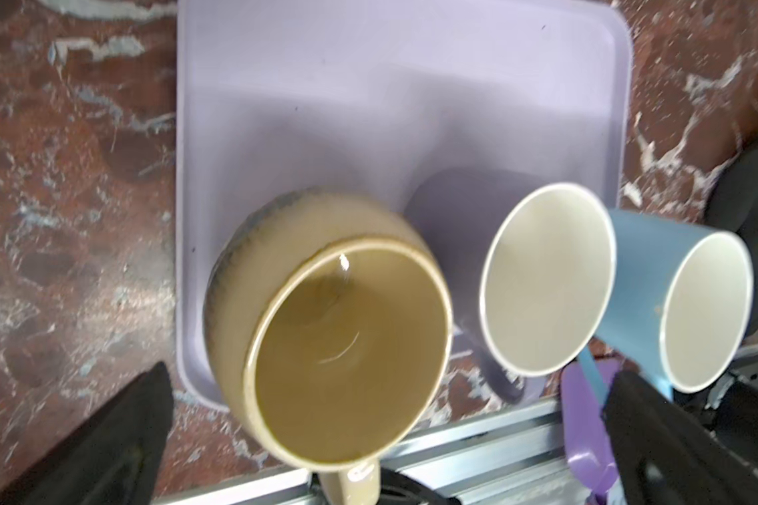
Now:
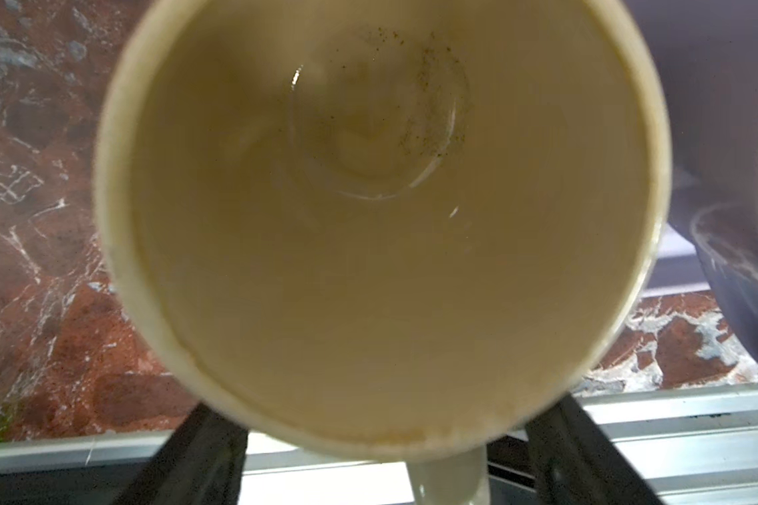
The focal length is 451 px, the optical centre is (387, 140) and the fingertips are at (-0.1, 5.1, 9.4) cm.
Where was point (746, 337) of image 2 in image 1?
[489, 380]
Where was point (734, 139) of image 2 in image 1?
[470, 290]
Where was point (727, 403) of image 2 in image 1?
[485, 426]
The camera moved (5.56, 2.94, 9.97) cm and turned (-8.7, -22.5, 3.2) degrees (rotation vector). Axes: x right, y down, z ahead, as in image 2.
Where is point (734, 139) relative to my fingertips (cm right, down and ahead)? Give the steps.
Match in image 1: (470, 290)
Lens distortion: small, but non-square pixels can throw off triangulation
Depth by eye ≈ 7.8 cm
Right of the camera = (x - centre x) · depth / focal length = (734 - 387) · 7.8 / 451 = 6.0 cm
Down from the camera = (y - centre y) · depth / focal length = (139 - 140) · 7.8 / 451 = 0.0 cm
From the fingertips = (right, down, depth) - fingertips = (6.0, 0.0, 7.8) - (-0.1, 5.1, 9.4) = (6.1, -5.1, -1.6) cm
Between the fingers? no
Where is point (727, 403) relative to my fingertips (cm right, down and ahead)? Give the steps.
Match in image 1: (485, 426)
Lens distortion: small, but non-square pixels can throw off triangulation
Depth by eye ≈ 19.7 cm
Right of the camera ≈ 14.9 cm
Down from the camera ≈ 10.8 cm
From the fingertips = (right, down, depth) - fingertips = (14.9, 10.8, 19.7) - (-0.1, 5.1, 9.4) = (15.0, 5.7, 10.3) cm
Between the fingers? no
